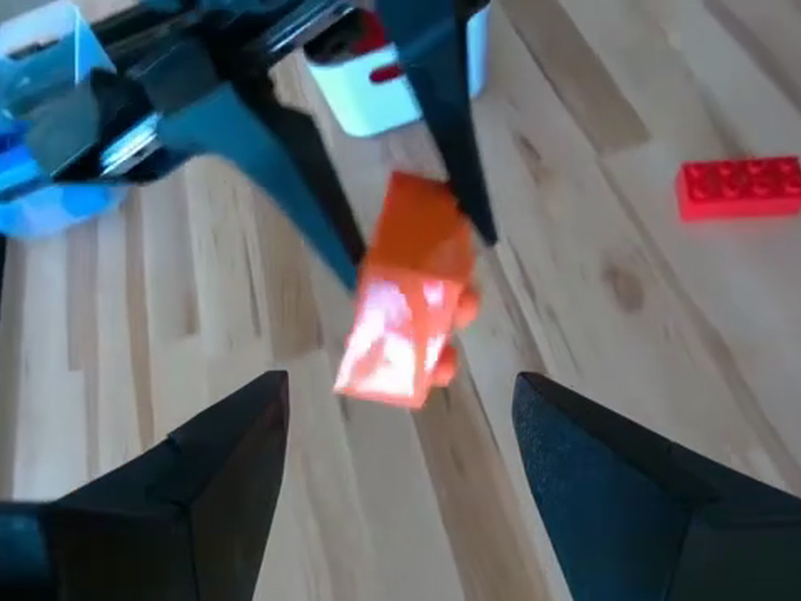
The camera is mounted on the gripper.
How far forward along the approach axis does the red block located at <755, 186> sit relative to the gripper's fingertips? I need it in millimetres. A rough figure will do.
231 mm
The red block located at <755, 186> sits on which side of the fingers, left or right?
Right
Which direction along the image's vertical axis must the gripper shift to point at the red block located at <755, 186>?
Up
